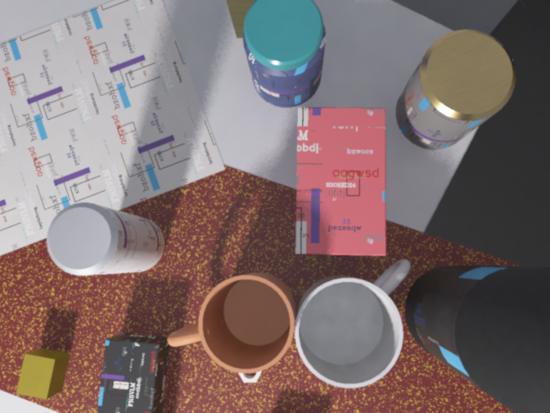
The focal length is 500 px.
Estimate the distance between the camera and the mug seen at 351,328. A rough figure will do.
It's 47 cm away.
How far away from the viewer does the point at 293,129 sit? A rough figure will do.
50 cm, roughly.
Please compute the straight-line distance between the mug seen at 351,328 and the point at 537,172. A rough figure will do.
approx 116 cm
